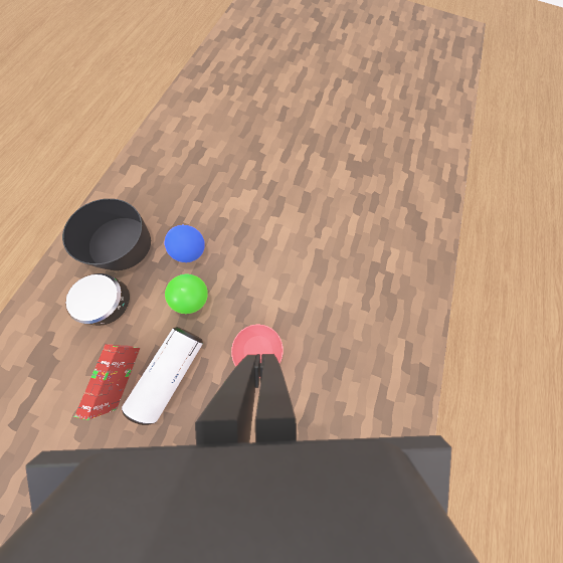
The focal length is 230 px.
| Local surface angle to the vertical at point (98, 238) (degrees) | 89 |
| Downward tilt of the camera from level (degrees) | 72 |
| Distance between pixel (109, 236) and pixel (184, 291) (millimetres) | 220 |
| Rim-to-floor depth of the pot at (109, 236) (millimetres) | 48 |
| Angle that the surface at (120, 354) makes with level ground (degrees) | 89 |
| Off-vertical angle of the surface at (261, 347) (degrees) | 90 |
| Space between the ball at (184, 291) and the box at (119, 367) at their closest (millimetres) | 83 |
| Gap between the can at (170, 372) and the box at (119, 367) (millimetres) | 22 |
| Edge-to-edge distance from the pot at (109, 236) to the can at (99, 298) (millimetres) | 9 |
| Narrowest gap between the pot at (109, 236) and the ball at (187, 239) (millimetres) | 37 |
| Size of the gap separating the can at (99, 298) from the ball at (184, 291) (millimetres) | 74 |
